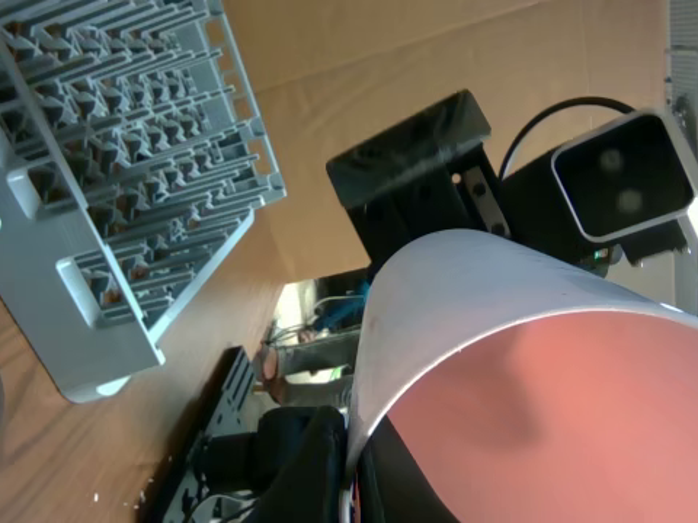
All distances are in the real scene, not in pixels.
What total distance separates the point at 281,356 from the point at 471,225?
247.9cm

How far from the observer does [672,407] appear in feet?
0.365

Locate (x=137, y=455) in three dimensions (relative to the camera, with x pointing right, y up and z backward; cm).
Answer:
(-21.5, -19.7, -47.4)

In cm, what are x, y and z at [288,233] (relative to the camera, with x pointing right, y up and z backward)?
(-12.9, 6.0, -100.5)

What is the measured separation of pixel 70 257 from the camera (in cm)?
35.0

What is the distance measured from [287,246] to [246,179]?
27.6cm

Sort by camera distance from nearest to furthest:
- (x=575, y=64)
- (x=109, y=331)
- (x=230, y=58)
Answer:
(x=109, y=331)
(x=230, y=58)
(x=575, y=64)

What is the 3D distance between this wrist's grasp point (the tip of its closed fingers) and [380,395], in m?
0.021

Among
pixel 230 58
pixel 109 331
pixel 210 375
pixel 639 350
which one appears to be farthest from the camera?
pixel 230 58

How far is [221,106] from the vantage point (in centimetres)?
74.6

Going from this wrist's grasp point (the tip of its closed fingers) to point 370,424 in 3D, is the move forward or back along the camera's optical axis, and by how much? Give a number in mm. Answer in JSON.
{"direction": "back", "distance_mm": 19}

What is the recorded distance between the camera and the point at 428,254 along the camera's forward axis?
134mm

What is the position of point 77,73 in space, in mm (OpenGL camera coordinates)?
(-273, 189, -468)

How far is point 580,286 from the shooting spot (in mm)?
86

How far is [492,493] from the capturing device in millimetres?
131

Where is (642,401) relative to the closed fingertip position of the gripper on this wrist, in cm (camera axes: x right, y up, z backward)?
(7.5, -0.1, -2.3)

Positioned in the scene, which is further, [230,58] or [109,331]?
[230,58]

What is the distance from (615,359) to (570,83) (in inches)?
33.99

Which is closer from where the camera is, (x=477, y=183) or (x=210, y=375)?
(x=477, y=183)

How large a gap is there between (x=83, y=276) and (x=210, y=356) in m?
0.315

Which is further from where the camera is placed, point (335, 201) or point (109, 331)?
point (335, 201)

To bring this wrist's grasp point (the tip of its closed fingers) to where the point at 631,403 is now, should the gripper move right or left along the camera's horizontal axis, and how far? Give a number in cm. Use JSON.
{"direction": "right", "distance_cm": 7.4}

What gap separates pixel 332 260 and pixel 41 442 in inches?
27.50

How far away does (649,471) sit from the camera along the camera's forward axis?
0.115 meters

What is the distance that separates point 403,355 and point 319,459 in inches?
0.93

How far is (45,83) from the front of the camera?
0.442m

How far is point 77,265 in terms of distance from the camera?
0.359m
